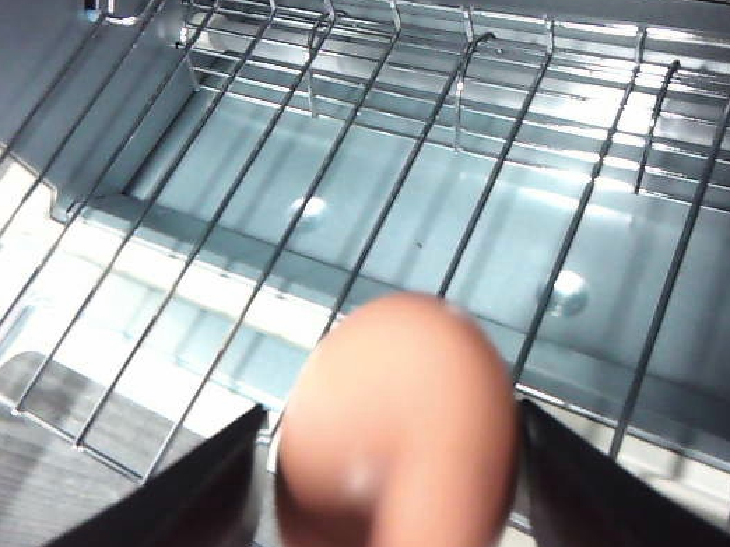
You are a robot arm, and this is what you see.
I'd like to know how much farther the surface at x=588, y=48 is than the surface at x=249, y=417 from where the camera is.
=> 11.5 centimeters
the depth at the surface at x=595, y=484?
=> 8.7 centimeters
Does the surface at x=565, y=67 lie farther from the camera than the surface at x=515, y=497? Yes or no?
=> yes
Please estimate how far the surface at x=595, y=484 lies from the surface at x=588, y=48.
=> 18.8 centimeters
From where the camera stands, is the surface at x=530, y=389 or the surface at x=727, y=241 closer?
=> the surface at x=530, y=389
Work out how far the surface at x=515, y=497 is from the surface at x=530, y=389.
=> 6.3 centimeters
